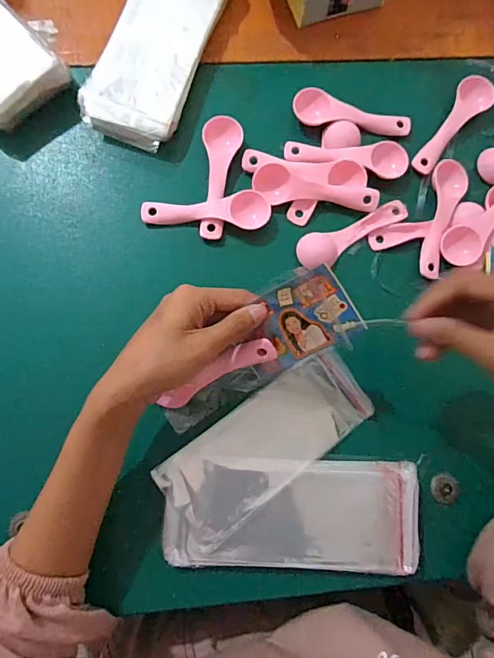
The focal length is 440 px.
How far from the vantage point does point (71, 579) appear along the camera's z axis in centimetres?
29.8

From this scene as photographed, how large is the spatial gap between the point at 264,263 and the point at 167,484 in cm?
20.5

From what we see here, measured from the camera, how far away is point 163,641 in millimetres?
402

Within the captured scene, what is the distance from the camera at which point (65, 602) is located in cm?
28.8

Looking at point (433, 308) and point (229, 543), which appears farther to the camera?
point (229, 543)

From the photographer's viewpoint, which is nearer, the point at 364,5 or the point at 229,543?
the point at 229,543

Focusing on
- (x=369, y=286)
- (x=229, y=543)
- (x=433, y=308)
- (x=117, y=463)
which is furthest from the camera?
(x=369, y=286)

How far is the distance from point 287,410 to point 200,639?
223mm

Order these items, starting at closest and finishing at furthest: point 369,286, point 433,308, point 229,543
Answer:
point 433,308 < point 229,543 < point 369,286

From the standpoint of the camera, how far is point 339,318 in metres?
0.307

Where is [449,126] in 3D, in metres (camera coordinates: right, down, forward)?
(0.194, -0.194, 0.421)

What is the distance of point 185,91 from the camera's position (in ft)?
1.318

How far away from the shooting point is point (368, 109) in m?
0.426

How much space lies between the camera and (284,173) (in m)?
0.393

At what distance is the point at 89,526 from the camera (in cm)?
30.6

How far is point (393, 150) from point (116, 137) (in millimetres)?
257

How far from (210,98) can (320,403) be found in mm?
301

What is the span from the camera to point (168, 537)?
34.0 cm

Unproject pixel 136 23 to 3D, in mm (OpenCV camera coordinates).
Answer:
(-101, -280, 404)

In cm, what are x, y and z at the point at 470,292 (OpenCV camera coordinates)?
(13.6, -2.2, 26.7)

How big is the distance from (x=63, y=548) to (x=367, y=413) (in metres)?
0.247

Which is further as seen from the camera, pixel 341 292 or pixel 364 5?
pixel 364 5

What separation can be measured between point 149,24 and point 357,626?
54.1 centimetres
